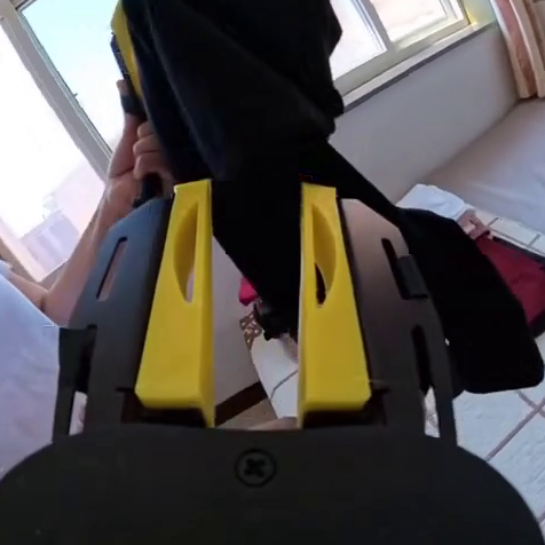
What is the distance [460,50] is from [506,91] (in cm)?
48.5

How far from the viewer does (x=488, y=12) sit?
133.0cm

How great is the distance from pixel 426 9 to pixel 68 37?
7.007 feet

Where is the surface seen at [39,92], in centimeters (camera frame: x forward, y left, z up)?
(110.0, 110.9, 81.0)

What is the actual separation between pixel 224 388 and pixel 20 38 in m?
2.173

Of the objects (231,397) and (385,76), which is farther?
(231,397)

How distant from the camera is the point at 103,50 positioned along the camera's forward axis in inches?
43.87

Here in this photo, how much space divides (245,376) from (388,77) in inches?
70.74

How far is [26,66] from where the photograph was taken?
3.355 ft

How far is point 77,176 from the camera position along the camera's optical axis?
131.0 centimetres

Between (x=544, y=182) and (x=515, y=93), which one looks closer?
(x=544, y=182)

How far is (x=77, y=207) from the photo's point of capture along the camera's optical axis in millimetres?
1363

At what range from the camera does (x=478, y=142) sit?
1504mm

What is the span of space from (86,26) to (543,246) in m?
2.079

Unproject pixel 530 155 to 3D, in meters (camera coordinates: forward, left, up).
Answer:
(1.189, -1.268, 0.520)

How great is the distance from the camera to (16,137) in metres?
1.147

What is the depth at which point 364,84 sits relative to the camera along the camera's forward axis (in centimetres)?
138.1

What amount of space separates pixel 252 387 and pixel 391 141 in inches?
62.12

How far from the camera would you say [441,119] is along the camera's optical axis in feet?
4.702

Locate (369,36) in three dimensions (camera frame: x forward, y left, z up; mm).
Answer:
(1417, -557, 1292)
